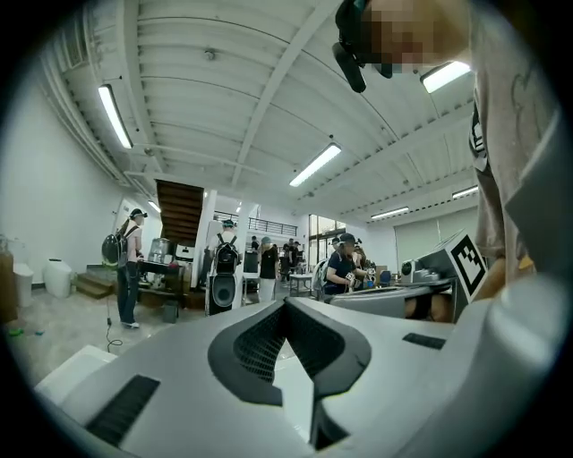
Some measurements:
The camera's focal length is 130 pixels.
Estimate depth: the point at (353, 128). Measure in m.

1.50

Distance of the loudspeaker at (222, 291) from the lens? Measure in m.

1.65

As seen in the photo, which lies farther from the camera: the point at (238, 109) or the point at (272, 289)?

point at (272, 289)

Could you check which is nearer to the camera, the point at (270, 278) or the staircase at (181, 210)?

point at (270, 278)

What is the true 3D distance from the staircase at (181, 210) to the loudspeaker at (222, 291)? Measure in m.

2.86

